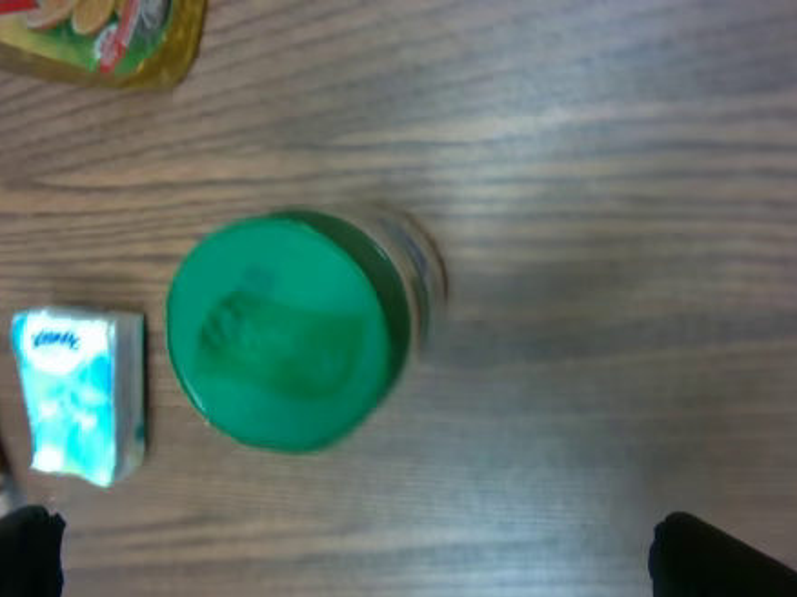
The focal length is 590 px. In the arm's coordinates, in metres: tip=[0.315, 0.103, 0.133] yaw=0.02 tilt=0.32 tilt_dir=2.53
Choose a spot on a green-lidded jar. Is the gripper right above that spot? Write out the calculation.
Green-lidded jar: pixel (306, 299)
Spot straight below the gripper: (467, 331)
Error right in the picture ≈ -0.033 m
Error up in the picture ≈ 0.027 m
Picture right, in the arm's axes = (cos(yaw), sin(yaw)) = (cos(0.02), sin(0.02)) = (1.000, 0.020)
Picture up, in the arm's axes = (-sin(yaw), cos(yaw)) = (-0.020, 1.000)
Move = error right · picture right + error up · picture up = -0.033 · (1.000, 0.020) + 0.027 · (-0.020, 1.000) = (-0.034, 0.026) m
New position = tip + move = (0.315, 0.103) + (-0.034, 0.026) = (0.281, 0.129) m
Length of the move = √((-0.034)² + 0.026²) = 0.043 m
Lined up (within 0.02 m)? 0.043 ≥ 0.02, so no
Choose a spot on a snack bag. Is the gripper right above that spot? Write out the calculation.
Snack bag: pixel (88, 42)
Spot straight below the gripper: (467, 331)
Error right in the picture ≈ -0.119 m
Error up in the picture ≈ 0.099 m
Picture right, in the arm's axes = (cos(yaw), sin(yaw)) = (cos(0.02), sin(0.02)) = (1.000, 0.020)
Picture up, in the arm's axes = (-sin(yaw), cos(yaw)) = (-0.020, 1.000)
Move = error right · picture right + error up · picture up = -0.119 · (1.000, 0.020) + 0.099 · (-0.020, 1.000) = (-0.121, 0.097) m
New position = tip + move = (0.315, 0.103) + (-0.121, 0.097) = (0.194, 0.200) m
Length of the move = √((-0.121)² + 0.097²) = 0.155 m
Lined up (within 0.02 m)? 0.155 ≥ 0.02, so no
